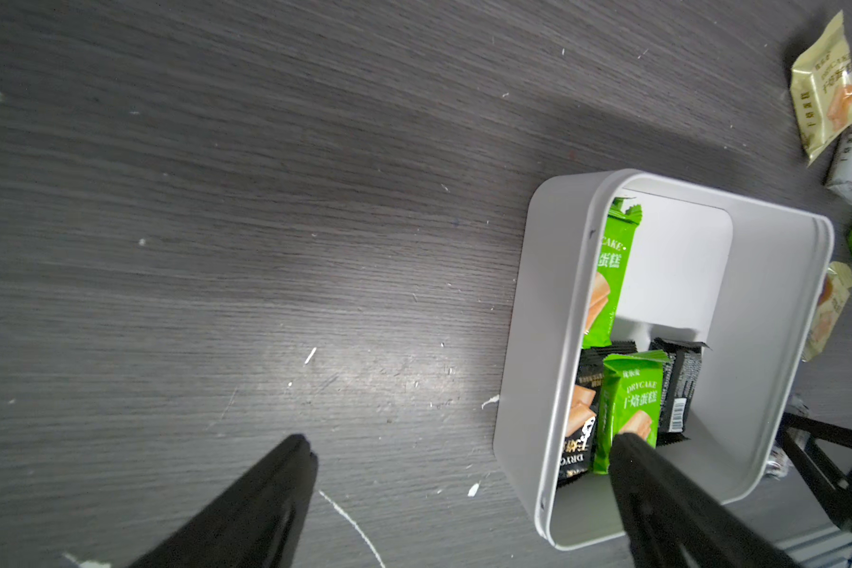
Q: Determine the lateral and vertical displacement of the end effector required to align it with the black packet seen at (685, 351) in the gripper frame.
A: Right by 16.6 cm; down by 5.7 cm
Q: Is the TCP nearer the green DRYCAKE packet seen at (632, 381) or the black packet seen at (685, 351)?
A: The green DRYCAKE packet
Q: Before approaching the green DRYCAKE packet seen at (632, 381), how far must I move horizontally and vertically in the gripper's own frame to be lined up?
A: Right by 10.7 cm; down by 4.8 cm
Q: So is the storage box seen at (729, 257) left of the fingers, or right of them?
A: Right
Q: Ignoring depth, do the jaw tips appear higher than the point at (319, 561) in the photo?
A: Yes
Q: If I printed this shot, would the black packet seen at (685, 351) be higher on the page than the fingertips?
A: Yes
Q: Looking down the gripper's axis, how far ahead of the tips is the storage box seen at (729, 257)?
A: 16.5 cm
